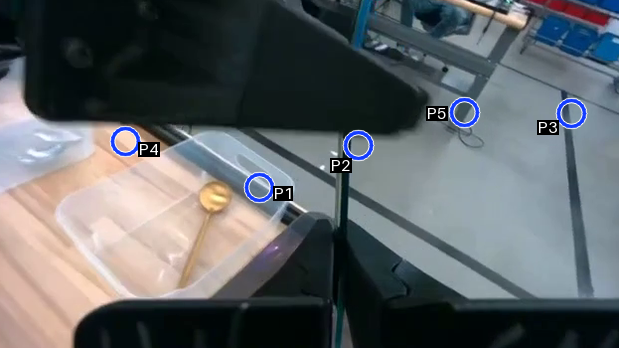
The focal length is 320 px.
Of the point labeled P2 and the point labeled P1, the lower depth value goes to the point labeled P1.
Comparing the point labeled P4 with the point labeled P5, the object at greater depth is the point labeled P5.
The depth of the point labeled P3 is 345 cm.
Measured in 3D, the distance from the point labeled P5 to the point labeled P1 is 249 cm.
